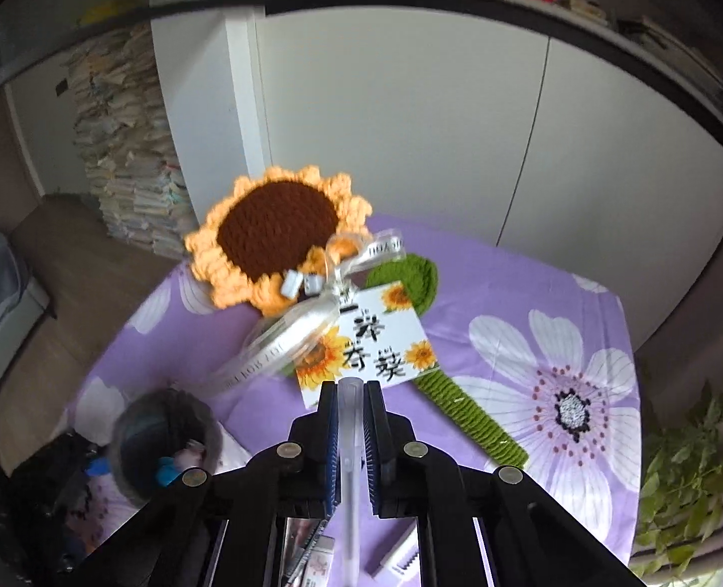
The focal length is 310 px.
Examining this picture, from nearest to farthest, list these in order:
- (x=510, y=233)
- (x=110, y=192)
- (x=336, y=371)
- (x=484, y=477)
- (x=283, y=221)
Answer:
(x=484, y=477) → (x=336, y=371) → (x=283, y=221) → (x=510, y=233) → (x=110, y=192)

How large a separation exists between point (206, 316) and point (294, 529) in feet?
0.73

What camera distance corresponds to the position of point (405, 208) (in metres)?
0.62

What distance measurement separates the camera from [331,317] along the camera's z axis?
0.24 m

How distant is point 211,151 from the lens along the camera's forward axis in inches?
23.04

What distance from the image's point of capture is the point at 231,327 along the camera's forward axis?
11.30 inches

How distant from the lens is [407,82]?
432 mm

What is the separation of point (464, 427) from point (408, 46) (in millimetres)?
533

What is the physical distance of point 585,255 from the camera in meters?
0.52

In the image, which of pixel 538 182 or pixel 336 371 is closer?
pixel 336 371

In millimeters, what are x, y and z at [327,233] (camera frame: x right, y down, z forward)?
(-34, -60, 303)

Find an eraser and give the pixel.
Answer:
(317, 579)

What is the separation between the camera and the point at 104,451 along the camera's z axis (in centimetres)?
12.7

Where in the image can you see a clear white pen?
(350, 494)

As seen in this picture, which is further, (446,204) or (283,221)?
(446,204)

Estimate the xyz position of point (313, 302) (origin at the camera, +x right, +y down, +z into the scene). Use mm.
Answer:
(-37, 7, 238)

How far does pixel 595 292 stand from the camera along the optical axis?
0.33 metres

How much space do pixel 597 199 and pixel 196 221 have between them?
108.7cm

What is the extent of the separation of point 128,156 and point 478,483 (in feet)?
4.12
